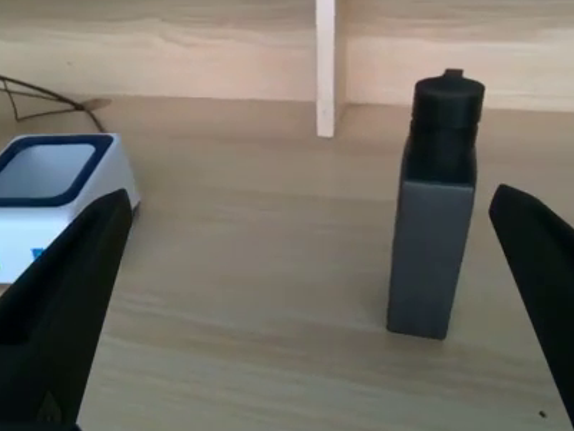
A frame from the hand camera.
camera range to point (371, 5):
48.5cm
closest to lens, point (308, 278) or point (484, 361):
point (484, 361)
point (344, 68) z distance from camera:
51.5cm
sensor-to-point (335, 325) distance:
28.9cm
